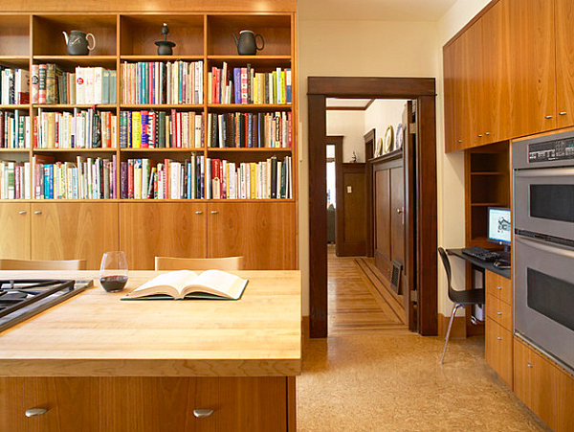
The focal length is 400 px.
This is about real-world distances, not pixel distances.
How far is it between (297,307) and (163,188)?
2019 millimetres

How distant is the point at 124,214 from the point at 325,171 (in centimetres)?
168

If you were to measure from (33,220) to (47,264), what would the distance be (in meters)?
1.01

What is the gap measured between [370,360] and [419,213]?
52.2 inches

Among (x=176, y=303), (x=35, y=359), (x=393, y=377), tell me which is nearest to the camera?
(x=35, y=359)

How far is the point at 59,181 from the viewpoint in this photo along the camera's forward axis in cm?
293

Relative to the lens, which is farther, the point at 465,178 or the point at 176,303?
the point at 465,178

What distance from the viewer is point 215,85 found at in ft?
9.56

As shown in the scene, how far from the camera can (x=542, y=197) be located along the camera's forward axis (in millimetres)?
2008

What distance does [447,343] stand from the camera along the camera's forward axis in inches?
125

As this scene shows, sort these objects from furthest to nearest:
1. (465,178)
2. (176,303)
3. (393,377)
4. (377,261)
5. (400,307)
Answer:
(377,261) → (400,307) → (465,178) → (393,377) → (176,303)

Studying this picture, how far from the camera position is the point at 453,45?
3.18m

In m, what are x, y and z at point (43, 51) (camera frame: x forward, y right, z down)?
(2.99, -1.83, -1.24)

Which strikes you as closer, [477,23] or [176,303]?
[176,303]

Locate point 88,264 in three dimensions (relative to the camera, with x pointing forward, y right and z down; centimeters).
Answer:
(288, -144, 35)

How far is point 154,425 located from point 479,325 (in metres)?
3.29

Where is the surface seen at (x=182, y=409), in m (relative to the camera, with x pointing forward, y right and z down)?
(0.93, -0.25, 0.45)

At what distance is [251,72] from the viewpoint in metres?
2.93

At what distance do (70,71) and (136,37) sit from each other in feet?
1.92

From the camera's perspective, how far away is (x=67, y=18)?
291cm

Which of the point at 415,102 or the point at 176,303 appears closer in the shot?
the point at 176,303

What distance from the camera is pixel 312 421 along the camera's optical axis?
2213 mm

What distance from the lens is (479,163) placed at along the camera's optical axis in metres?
3.55
